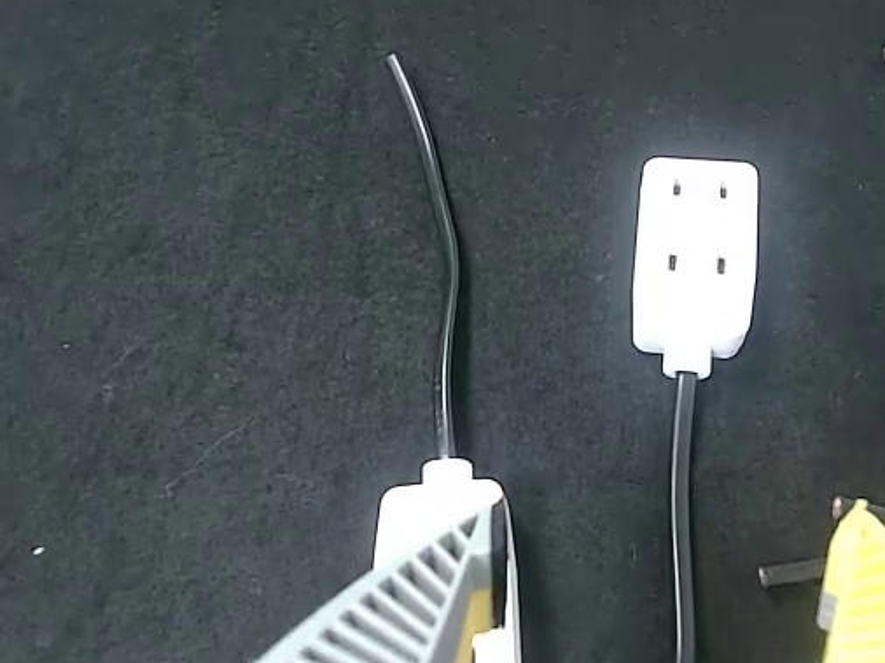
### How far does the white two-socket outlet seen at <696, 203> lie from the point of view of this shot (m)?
0.196 meters

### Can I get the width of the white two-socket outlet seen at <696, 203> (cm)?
2.9 centimeters

